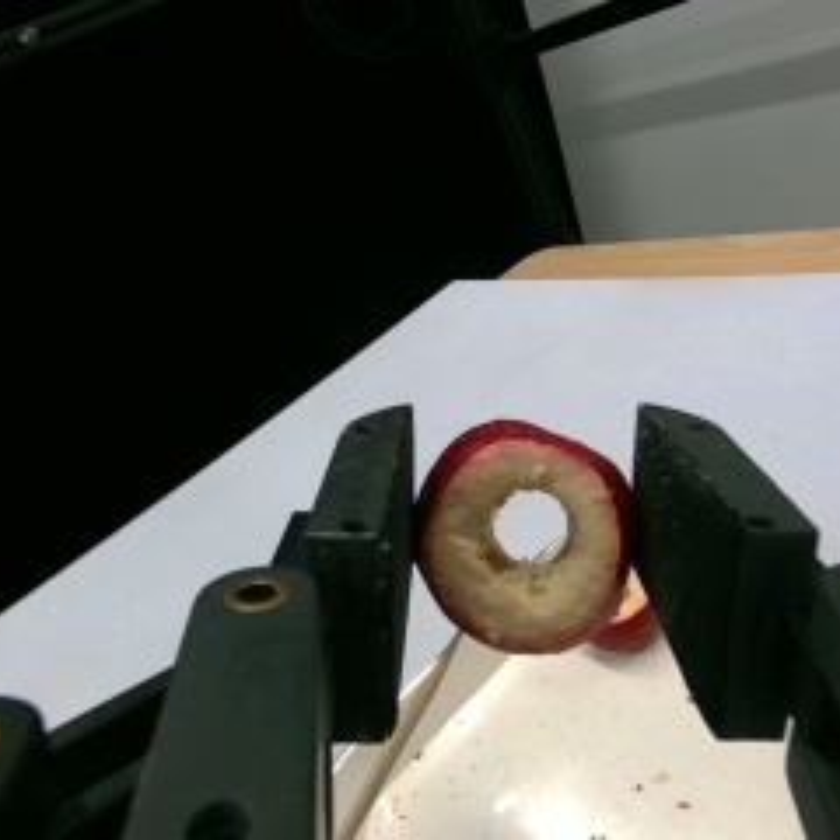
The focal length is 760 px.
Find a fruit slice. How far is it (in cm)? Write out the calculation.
Pixel: (530, 603)
Endpoints: (525, 421), (525, 652)
Size in the image = 652 − 421 = 231 px
Actual size ≈ 2.5 cm
Depth = focal length × actual size ÷ size in the image = 760 × 2.5 ÷ 231 = 8.2 cm
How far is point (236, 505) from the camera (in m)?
0.464
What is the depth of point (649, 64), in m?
1.446
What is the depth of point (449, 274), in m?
1.469
